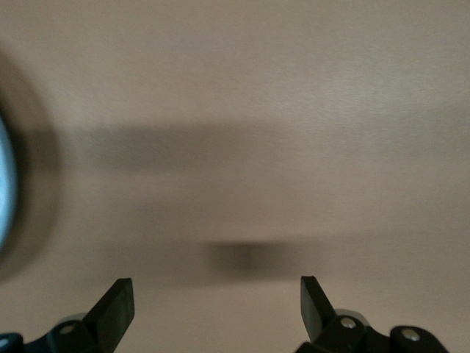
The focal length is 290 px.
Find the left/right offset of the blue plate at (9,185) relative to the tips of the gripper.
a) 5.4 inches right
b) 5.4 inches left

b) 5.4 inches left

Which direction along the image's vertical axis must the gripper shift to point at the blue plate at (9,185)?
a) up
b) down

a) up

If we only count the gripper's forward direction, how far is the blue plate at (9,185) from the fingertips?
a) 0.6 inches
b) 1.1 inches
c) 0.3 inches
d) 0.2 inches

b) 1.1 inches

